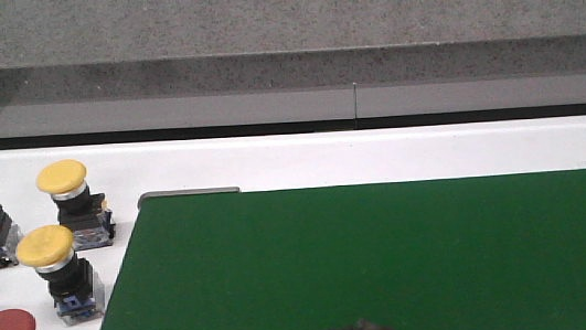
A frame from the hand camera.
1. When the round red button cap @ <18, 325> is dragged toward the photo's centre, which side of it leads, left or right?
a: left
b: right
b: right
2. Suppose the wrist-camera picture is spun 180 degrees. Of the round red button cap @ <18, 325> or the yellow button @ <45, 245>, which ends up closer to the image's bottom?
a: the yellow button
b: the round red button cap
a: the yellow button
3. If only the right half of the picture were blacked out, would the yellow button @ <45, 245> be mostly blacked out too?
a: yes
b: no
b: no
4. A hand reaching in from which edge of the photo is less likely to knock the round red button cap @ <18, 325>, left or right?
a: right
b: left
a: right
